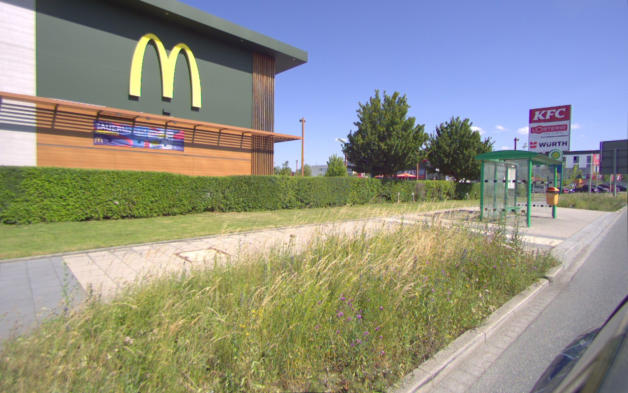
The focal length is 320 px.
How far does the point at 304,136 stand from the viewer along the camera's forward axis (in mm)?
23768

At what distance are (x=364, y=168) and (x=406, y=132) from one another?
9.87 ft

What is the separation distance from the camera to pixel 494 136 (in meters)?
25.5

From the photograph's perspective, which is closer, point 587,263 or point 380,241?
point 380,241

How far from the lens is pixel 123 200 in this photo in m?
9.67

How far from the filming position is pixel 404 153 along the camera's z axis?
17.8 meters

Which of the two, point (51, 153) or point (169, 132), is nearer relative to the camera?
point (51, 153)

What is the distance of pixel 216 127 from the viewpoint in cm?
1767

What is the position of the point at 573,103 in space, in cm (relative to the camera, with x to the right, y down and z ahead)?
(6129, -1990, 7559)

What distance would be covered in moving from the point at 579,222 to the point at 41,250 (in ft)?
52.7

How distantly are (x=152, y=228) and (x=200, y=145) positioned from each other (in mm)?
9935

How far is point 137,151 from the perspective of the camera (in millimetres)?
15426

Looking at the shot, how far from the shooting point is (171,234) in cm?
761

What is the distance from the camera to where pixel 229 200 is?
12.0 metres

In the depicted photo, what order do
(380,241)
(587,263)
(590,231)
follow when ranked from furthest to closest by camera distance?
1. (590,231)
2. (587,263)
3. (380,241)

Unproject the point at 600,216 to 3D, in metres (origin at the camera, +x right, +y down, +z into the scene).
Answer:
(13.00, 1.03, 14.55)

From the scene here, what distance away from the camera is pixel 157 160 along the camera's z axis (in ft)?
52.5

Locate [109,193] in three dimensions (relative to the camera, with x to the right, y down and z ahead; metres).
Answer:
(-5.82, 0.02, 9.43)

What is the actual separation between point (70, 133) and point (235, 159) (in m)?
7.80

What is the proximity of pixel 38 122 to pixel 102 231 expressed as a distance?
8657mm

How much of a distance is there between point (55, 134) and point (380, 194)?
15.8 meters

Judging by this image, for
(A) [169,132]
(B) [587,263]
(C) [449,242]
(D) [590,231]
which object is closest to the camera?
(C) [449,242]
